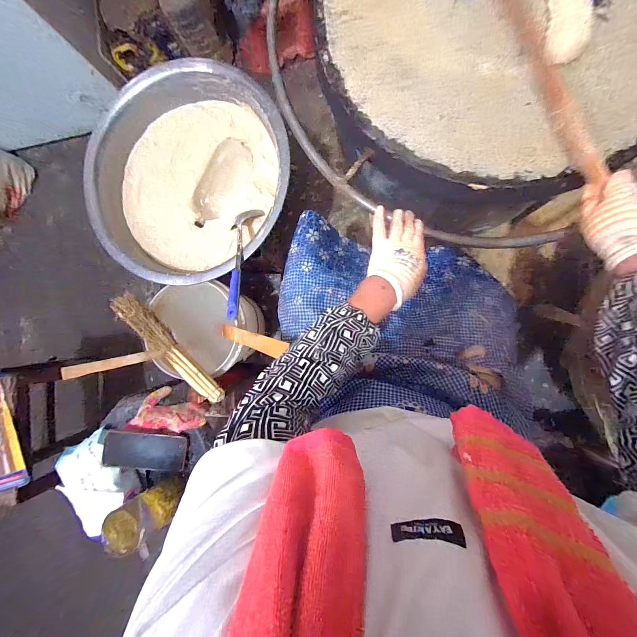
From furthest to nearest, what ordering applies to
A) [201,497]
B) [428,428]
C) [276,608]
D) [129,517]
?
1. [129,517]
2. [428,428]
3. [201,497]
4. [276,608]

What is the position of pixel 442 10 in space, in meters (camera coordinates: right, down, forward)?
(0.200, -0.496, 0.445)

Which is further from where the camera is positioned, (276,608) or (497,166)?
(497,166)

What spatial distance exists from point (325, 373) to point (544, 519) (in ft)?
0.753

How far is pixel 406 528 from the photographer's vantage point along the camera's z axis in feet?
0.652

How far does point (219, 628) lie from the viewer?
0.155 meters

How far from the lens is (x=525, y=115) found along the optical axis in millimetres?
429

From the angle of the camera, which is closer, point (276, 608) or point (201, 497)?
point (276, 608)

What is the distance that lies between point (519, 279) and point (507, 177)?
0.631 meters

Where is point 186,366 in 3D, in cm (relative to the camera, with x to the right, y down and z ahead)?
(-30.7, 11.2, 64.2)

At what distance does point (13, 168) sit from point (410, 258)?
1665 mm

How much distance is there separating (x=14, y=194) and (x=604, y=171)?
6.143 ft

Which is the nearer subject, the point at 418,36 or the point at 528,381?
the point at 418,36

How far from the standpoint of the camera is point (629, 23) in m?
0.423

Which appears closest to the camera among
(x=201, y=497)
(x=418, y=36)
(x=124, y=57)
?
(x=201, y=497)

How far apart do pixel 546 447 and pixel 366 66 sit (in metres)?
1.068

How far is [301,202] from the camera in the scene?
3.471 ft

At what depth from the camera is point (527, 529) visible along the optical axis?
6.87 inches

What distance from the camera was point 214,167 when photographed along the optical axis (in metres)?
0.741

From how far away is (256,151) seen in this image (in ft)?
2.413

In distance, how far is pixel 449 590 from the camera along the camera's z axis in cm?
16.6

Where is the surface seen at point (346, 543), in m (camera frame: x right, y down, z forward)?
(0.017, 0.137, 0.168)

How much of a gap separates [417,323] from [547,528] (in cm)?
37.3
